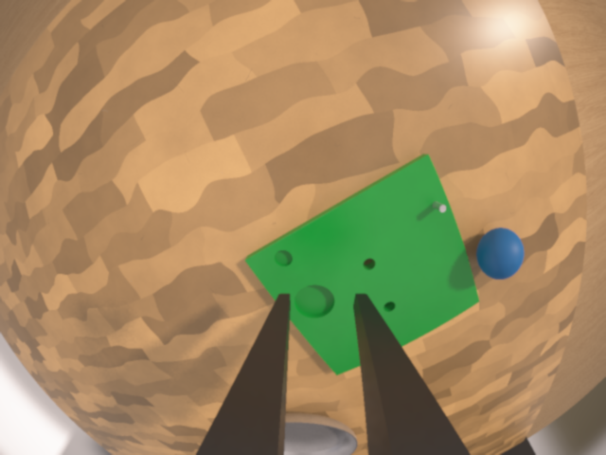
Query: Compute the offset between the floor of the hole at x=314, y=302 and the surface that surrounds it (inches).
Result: Approx. 0.2 inches
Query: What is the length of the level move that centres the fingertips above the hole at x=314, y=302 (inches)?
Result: Approx. 1.2 inches
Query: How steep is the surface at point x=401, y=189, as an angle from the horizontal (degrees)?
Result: Approx. 0°
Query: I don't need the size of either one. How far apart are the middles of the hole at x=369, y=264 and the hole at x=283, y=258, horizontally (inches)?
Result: Approx. 2.3 inches
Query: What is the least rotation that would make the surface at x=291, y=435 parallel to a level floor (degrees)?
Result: Approx. 0°
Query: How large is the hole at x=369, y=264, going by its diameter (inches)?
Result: Approx. 0.4 inches
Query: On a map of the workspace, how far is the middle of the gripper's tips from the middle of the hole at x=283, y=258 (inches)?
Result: Approx. 1.0 inches
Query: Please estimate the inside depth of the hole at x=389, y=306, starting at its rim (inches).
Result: Approx. 0.3 inches
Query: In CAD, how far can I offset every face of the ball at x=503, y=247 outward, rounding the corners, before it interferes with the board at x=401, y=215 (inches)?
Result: Approx. 0.3 inches
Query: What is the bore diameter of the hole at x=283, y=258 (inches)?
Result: Approx. 0.5 inches
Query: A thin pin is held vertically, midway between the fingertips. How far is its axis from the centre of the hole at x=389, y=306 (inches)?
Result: Approx. 2.6 inches
